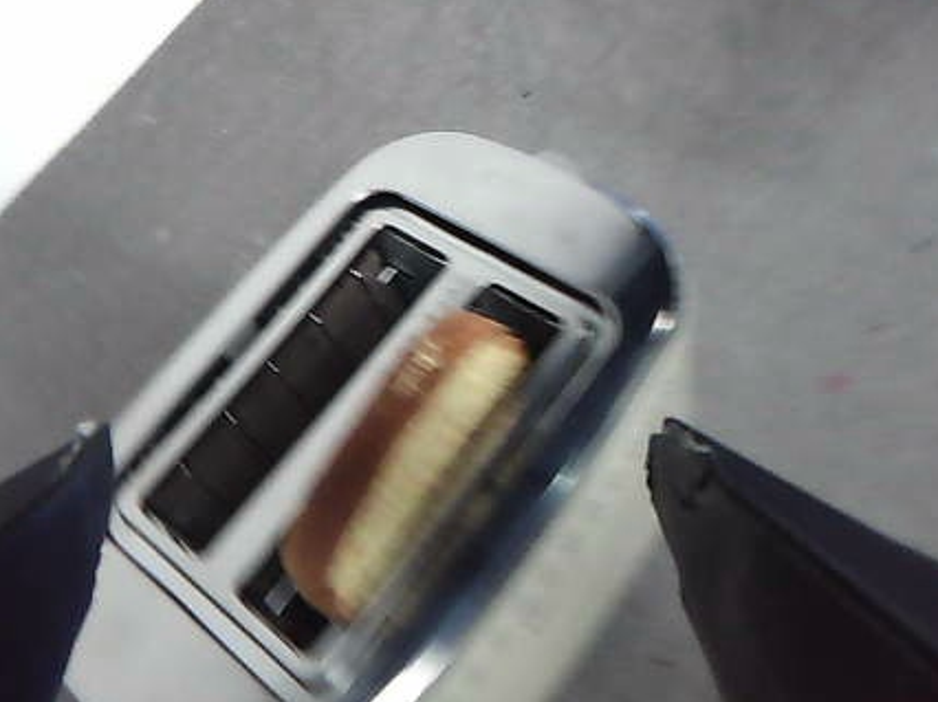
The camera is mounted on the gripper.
**Where is the toaster located at (544,199) left-right relative to the gripper fingers, and how far? I need it in millimetres.**
right: 61 millimetres

**How far sideways must you move the gripper to be aligned with the bread located at (412,463)? I need it in millimetres.**
right: 9 millimetres

**Distance from the jaw tips to the toaster located at (544,199) along the approach axis? I need it in millimetres.**
246 millimetres

**Does the robot need to move its hand up or down, as its camera sees things, to point at the bread located at (412,463)?**
down

